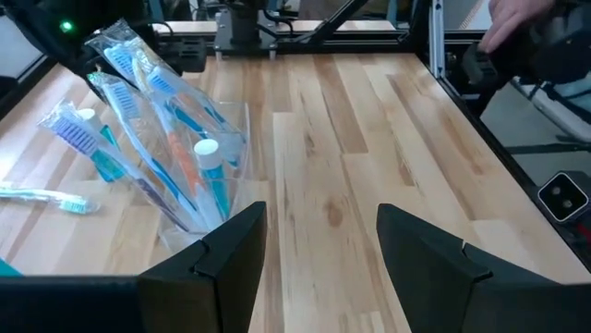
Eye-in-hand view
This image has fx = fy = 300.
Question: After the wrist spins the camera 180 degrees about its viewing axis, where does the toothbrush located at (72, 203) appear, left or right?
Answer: right

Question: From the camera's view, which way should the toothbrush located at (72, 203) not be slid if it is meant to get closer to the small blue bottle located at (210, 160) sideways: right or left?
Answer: left

